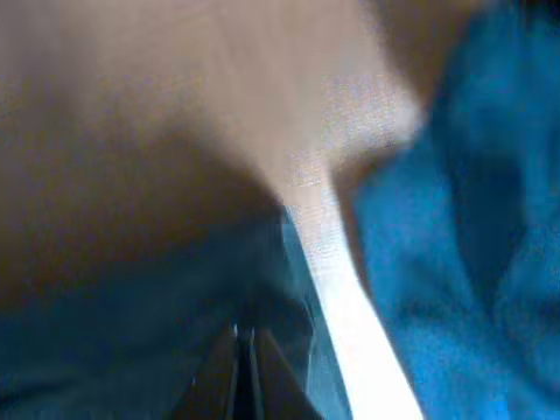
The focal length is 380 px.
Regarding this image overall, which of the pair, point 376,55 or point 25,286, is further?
point 25,286

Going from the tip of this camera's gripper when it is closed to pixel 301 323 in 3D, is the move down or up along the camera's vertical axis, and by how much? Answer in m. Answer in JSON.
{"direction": "down", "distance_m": 0.038}

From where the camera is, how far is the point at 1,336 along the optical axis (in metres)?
0.24

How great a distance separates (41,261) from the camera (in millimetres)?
227

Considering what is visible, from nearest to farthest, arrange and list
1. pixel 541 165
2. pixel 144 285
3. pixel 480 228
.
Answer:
pixel 541 165
pixel 480 228
pixel 144 285

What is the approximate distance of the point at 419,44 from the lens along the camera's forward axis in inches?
8.16

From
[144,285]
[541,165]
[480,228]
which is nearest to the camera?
[541,165]

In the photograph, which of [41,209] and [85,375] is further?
[85,375]

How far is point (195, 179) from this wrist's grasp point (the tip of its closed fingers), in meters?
0.14

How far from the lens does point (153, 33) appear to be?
7.80 inches

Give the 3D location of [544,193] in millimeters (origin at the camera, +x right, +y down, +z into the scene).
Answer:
(124, -8, 190)

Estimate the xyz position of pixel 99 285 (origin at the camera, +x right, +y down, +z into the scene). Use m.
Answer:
(-0.116, 0.048, 0.232)

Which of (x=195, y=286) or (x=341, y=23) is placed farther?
(x=195, y=286)

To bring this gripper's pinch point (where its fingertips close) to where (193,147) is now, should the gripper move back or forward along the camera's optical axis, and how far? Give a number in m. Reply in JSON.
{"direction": "forward", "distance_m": 0.120}

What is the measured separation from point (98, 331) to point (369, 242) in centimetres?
18.2

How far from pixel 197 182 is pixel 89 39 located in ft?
0.32

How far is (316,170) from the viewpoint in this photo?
22.2 centimetres

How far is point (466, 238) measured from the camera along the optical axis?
8.63 inches

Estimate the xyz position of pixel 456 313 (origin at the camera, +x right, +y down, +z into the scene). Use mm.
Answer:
(99, 58, 224)

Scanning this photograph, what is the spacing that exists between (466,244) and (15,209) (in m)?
0.27

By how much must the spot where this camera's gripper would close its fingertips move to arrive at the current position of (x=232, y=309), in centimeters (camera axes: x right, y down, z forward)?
(-2.1, 2.9, 14.5)

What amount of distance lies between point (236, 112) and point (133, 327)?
0.498ft

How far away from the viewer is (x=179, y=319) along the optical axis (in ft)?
0.78

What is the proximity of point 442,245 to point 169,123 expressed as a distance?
17.0cm

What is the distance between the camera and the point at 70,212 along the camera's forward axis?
0.22 metres

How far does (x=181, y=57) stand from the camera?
0.663 feet

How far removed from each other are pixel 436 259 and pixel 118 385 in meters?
0.22
